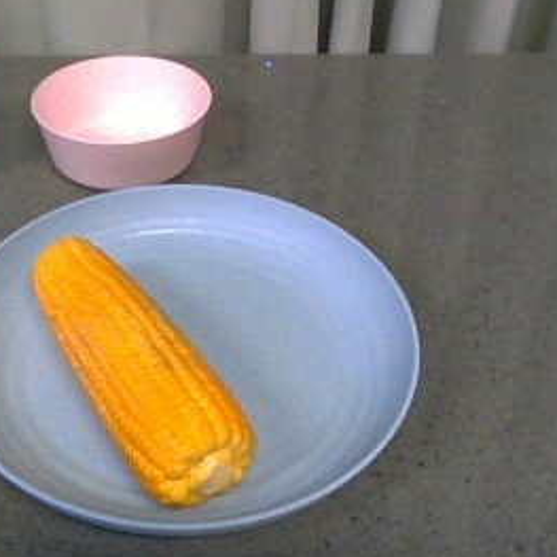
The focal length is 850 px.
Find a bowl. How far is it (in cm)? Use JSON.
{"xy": [119, 115], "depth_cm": 61.3}
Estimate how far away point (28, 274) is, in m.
0.45
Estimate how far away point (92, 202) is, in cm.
48.7
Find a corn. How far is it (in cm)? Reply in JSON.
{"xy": [176, 420], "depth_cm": 33.4}
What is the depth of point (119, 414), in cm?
34.9
